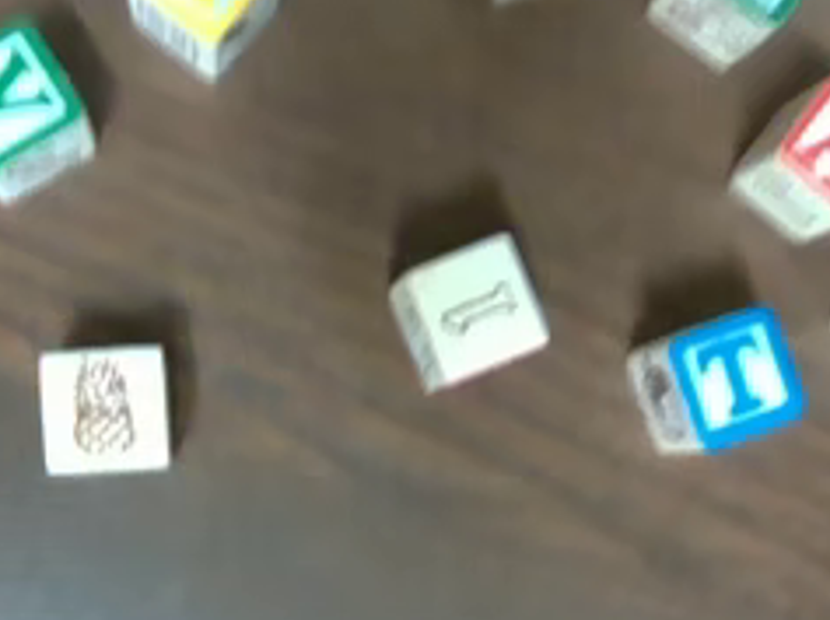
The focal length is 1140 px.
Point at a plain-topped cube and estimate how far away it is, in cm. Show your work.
Location: (464, 306)
Edges: (404, 338), (531, 287)
Size in pixels = sqrt((531 - 404)^2 + (338 - 287)^2) = 137 px
True size: about 3.5 cm
Distance from the camera = focal length * true size / size in pixels = 1140 * 3.5 / 137 = 29.1 cm
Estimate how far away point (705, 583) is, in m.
0.325
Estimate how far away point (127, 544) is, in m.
0.312
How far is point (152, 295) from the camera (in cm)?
31.5
